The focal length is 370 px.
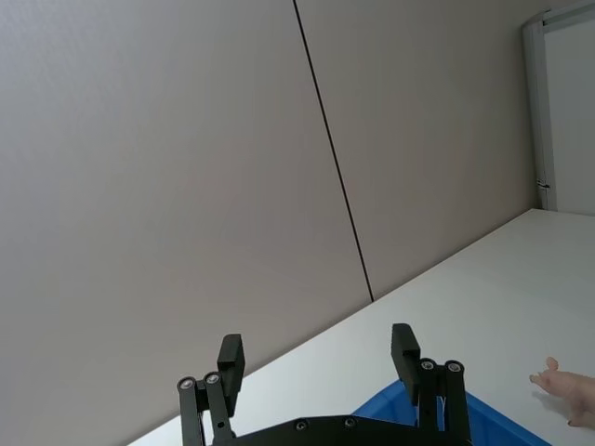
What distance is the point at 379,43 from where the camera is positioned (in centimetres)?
55.1

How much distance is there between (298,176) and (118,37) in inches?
10.76

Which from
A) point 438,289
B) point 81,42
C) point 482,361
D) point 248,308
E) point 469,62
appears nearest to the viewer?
point 81,42

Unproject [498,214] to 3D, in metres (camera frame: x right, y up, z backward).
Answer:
(0.402, 0.008, -0.734)

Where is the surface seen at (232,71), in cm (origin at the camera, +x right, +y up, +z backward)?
(-8.4, 18.6, -46.3)

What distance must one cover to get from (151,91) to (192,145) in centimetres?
7.6

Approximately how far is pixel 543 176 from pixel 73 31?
2.660ft

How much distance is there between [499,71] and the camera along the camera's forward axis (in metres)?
0.670

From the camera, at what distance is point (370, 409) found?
1.065 feet

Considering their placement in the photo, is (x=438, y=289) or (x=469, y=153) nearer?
(x=438, y=289)

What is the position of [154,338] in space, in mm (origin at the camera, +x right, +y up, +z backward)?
(-186, -156, -470)

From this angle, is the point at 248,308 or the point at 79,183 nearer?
the point at 79,183

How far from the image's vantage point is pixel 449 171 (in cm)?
65.4

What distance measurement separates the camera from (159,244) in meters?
0.455

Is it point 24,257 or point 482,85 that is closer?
point 24,257

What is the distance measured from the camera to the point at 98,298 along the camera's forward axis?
0.433 m

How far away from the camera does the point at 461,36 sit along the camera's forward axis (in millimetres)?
618

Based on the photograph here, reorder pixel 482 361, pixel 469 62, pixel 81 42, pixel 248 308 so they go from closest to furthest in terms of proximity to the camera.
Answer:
1. pixel 81 42
2. pixel 482 361
3. pixel 248 308
4. pixel 469 62

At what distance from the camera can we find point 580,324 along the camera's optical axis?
43.9 centimetres

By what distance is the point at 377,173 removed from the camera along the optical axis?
1.923ft

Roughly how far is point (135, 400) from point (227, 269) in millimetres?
203

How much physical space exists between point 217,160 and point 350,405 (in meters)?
0.340

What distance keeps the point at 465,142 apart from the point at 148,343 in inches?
23.94
